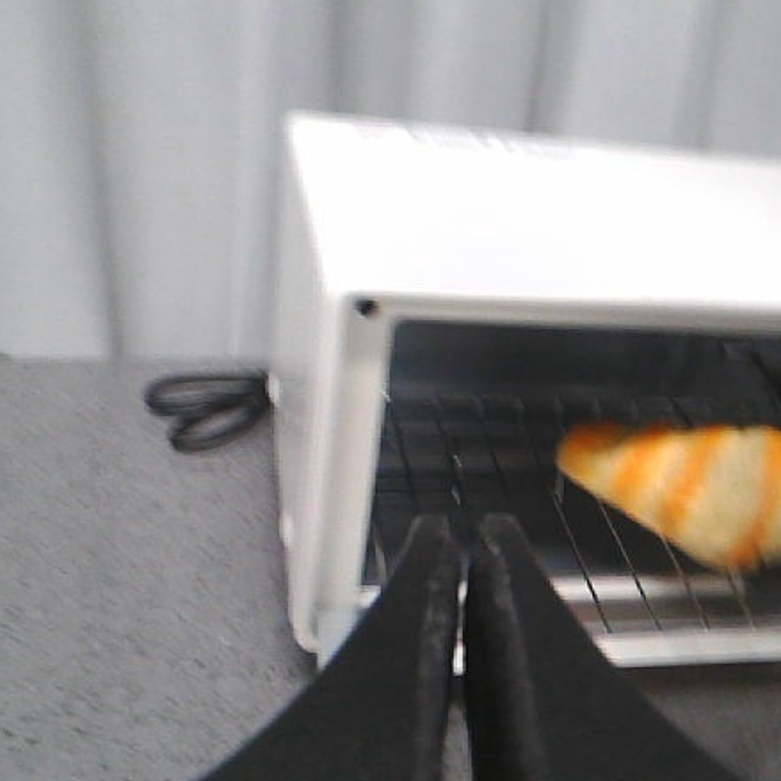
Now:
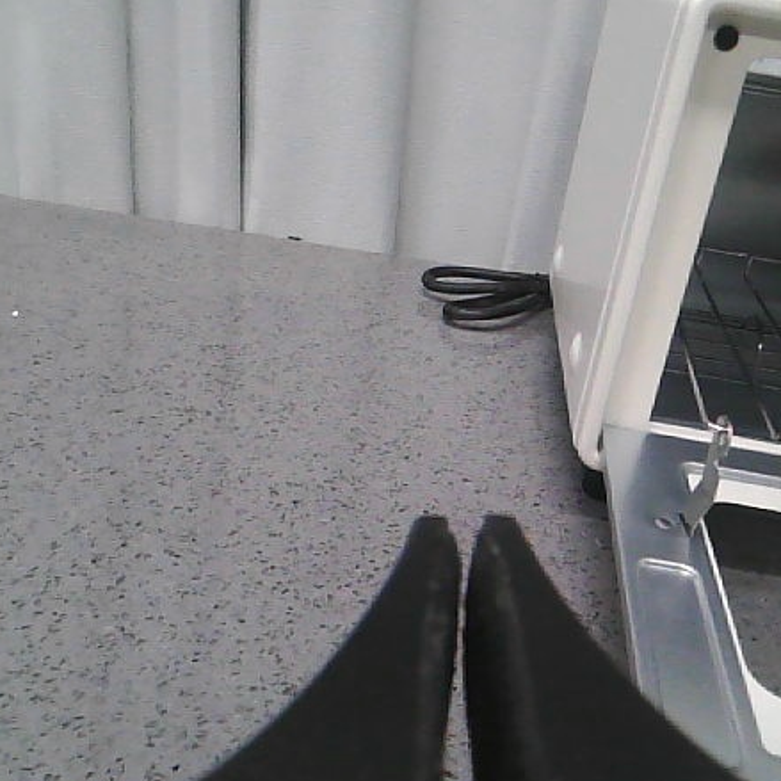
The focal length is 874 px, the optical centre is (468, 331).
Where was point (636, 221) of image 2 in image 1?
[315, 452]
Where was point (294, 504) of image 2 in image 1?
[23, 740]
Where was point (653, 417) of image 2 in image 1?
[363, 583]
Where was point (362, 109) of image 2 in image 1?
[53, 224]
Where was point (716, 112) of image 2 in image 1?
[369, 364]
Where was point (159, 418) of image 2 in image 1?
out of view
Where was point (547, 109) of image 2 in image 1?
[251, 208]
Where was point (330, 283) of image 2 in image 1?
[44, 415]
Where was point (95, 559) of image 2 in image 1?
out of view
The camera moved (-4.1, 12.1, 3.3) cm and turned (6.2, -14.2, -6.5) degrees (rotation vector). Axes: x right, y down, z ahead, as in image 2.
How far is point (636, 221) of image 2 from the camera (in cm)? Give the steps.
In image 1: (315, 452)
Lens distortion: small
Corrected for the turn = (315, 452) rotated by (-6.2, 14.2, 6.5) degrees = (514, 542)
Disparity in y = 542 - 221 = 321 px
Pixels from centre = 542 - 331 = 211 px
Depth = (focal length × move down - pixels from centre × move ahead) / disparity = (874 × 12.1 - 211 × 3.3) / 321 = (10575.4 - 696.3) / 321 = 9879.1 / 321 = 30.8 cm
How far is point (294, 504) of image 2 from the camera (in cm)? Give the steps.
In image 1: (23, 740)
Lens distortion: small
Corrected for the turn = (23, 740) rotated by (-6.2, 14.2, 6.5) degrees = (209, 775)
Disparity in y = 775 - 504 = 271 px
Pixels from centre = 775 - 331 = 444 px
Depth = (focal length × move down - pixels from centre × move ahead) / disparity = (874 × 12.1 - 444 × 3.3) / 271 = (10575.4 - 1465.2) / 271 = 9110.2 / 271 = 33.6 cm
